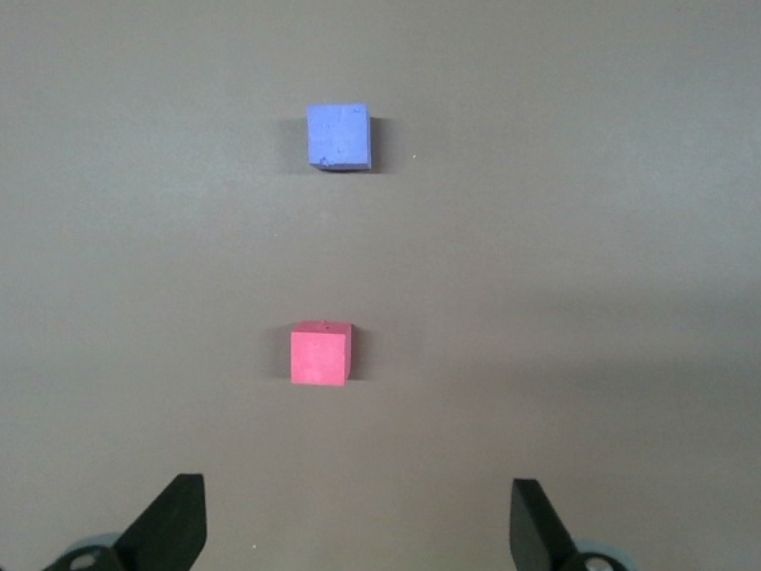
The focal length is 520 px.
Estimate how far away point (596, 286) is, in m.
0.606
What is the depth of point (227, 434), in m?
0.651
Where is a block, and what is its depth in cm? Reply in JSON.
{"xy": [338, 128], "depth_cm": 53.0}
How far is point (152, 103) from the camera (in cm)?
58.5
